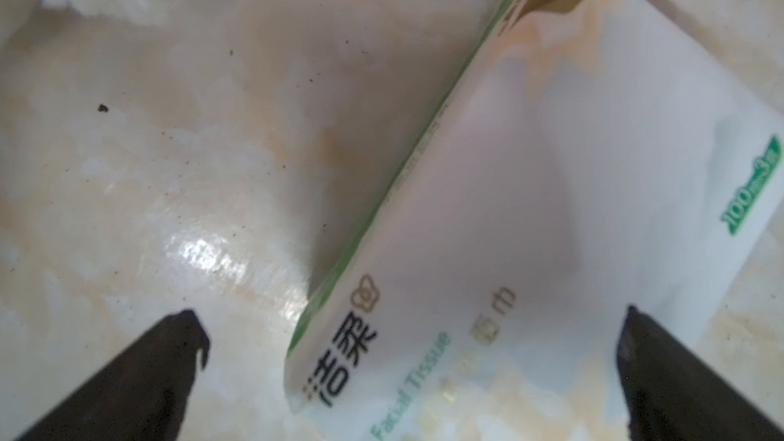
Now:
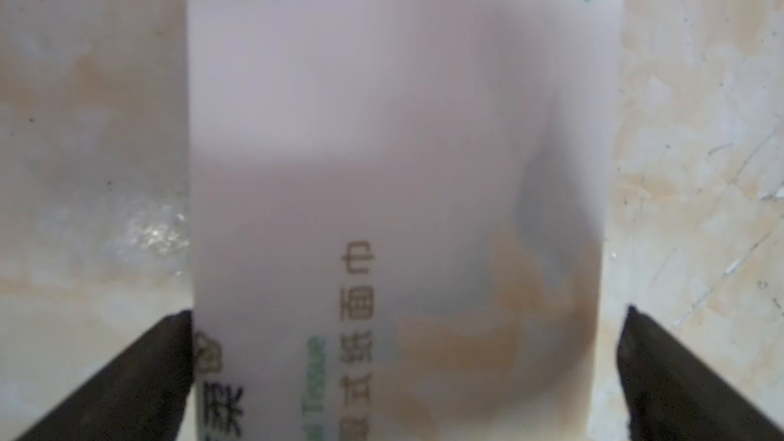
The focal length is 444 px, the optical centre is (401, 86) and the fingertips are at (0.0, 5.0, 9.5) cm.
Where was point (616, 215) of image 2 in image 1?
[718, 347]
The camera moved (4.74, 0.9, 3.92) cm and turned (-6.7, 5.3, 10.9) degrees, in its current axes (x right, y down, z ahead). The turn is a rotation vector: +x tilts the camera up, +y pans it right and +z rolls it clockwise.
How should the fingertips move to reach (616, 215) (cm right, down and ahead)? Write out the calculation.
Same point in image 1: (718, 347)
Lens distortion: small
Without the rotation = (718, 347) rotated by (6.7, -5.3, -10.9) degrees = (680, 216)
Disparity in x = 680 - 616 = 64 px
Pixels from centre = 680 - 401 = 279 px
Depth = (focal length · move right - pixels from centre · move ahead) / disparity = (444 · 4.74 - 279 · 3.92) / 64 = (2104.56 - 1093.68) / 64 = 1010.88 / 64 = 15.8 cm
Right of the camera ≈ 7.6 cm
Down from the camera ≈ 4.3 cm
Offset = (right, down, depth) - fingertips = (7.6, 4.3, 15.8) - (0.0, 5.0, 9.5) = (7.6, -0.7, 6.3) cm
If I closed now, would that point be between the fingertips? no
